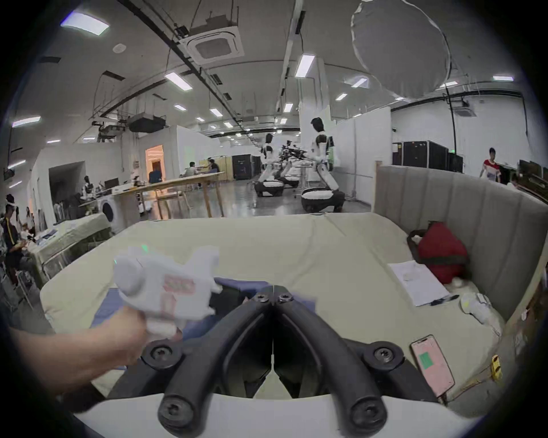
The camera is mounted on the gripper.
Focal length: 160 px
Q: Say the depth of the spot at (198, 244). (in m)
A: 0.740 m
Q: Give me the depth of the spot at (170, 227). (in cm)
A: 101.7 cm
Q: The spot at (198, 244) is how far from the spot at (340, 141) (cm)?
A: 385.1 cm
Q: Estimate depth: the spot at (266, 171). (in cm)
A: 388.0 cm
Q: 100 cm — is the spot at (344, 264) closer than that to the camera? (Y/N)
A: Y
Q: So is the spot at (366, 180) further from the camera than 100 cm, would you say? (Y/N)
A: Y
